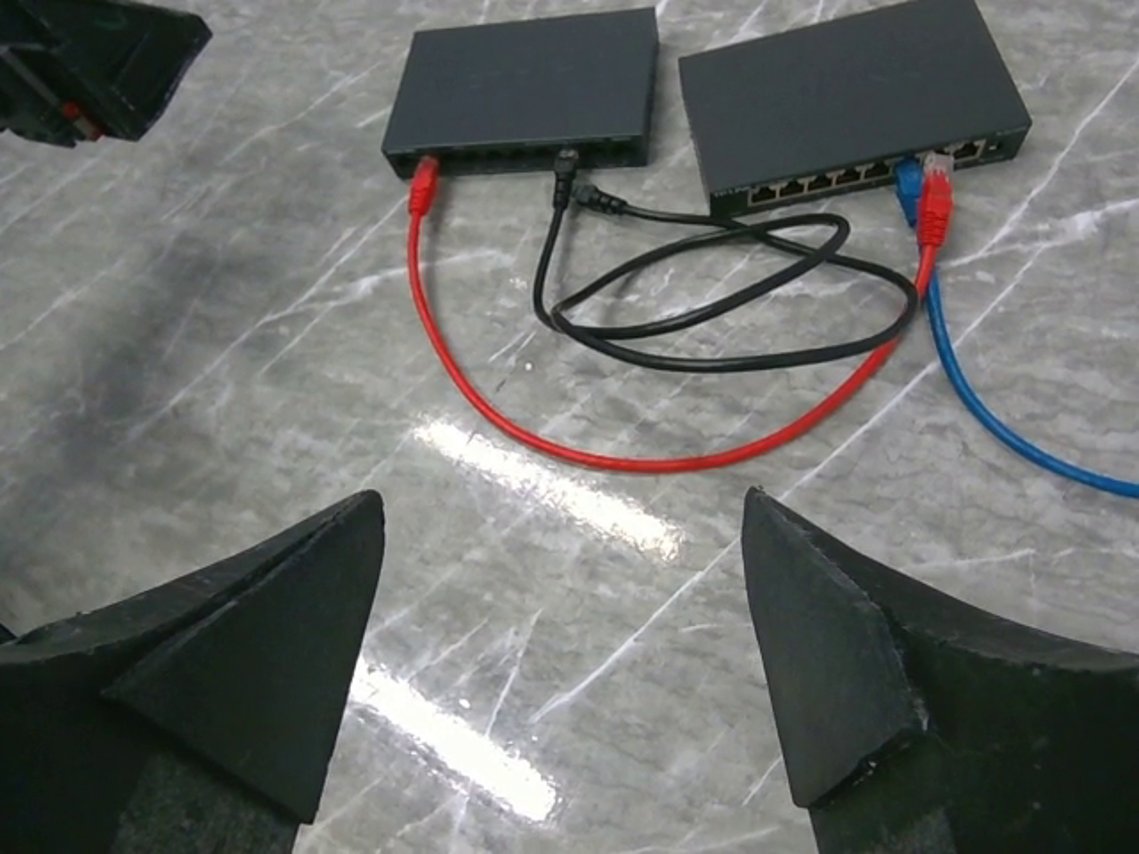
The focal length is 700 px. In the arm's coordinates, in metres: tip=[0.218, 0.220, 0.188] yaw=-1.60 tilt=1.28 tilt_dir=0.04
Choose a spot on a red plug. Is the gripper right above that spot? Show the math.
Red plug: at (935, 209)
Going straight down, the gripper lands at: (666, 618)
Error right in the image ≈ 0.138 m
Error up in the image ≈ 0.181 m
Image right, in the arm's axes = (cos(yaw), sin(yaw)) = (cos(-1.60), sin(-1.60)) = (-0.029, -1.000)
Image up, in the arm's axes = (-sin(yaw), cos(yaw)) = (1.000, -0.029)
Move = error right * image right + error up * image up = 0.138 * (-0.029, -1.000) + 0.181 * (1.000, -0.029) = (0.177, -0.143) m
New position = tip + move = (0.218, 0.220) + (0.177, -0.143) = (0.395, 0.077) m
Length of the move = sqrt(0.177^2 + (-0.143)^2) = 0.228 m
Lined up (within 0.02 m)? 0.228 >= 0.02, so no
